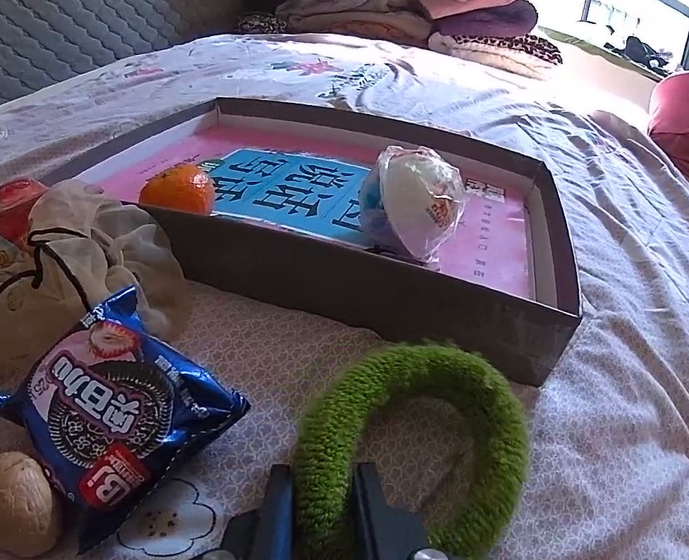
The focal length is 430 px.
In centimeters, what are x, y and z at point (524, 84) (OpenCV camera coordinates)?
(36.8, -42.3, 78.2)

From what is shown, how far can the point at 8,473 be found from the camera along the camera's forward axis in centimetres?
8.5

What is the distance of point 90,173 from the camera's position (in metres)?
0.263

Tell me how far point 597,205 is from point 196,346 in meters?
0.366

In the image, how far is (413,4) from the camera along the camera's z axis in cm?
112.4

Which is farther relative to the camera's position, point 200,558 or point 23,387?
point 23,387

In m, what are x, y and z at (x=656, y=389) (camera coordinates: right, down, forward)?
(0.151, 0.044, 0.163)

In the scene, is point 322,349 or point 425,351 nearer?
point 425,351

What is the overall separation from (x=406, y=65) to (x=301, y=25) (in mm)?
702

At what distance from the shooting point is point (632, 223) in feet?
1.074

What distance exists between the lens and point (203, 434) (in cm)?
11.3

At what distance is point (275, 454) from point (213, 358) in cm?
4.6

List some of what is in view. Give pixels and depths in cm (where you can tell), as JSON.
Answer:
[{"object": "green fuzzy ring", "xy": [478, 437]}, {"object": "shallow dark box", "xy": [373, 286], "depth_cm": 16.8}, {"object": "blue cookie packet", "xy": [119, 409], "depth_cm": 10.8}, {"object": "wrapped toy egg", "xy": [411, 205], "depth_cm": 19.0}, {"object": "walnut", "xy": [18, 504], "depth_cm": 8.2}]

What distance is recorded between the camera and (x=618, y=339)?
195 millimetres

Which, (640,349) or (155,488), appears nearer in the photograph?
(155,488)

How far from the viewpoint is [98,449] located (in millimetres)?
101

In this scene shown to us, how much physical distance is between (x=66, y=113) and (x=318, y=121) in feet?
1.146

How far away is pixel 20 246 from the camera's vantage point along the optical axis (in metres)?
0.167
